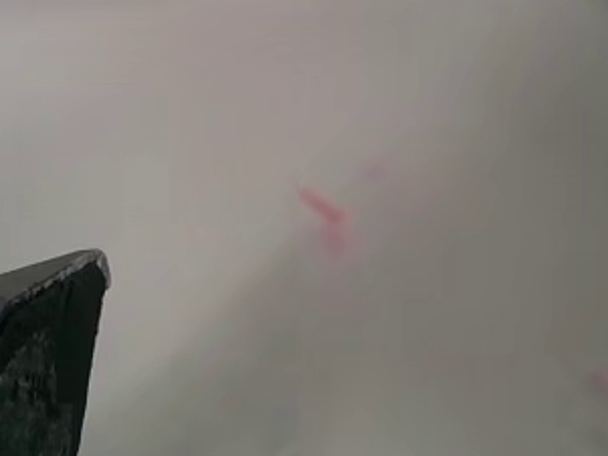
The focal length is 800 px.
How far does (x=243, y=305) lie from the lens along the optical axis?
187 mm

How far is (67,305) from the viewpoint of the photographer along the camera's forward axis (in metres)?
0.088

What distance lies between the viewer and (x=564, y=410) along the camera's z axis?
0.604ft

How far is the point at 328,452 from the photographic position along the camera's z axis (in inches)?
6.62

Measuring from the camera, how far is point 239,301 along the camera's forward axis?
0.187 m

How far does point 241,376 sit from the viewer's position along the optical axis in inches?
6.89

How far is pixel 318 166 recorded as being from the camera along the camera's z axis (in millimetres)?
219

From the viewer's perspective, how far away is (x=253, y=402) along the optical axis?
0.172 metres
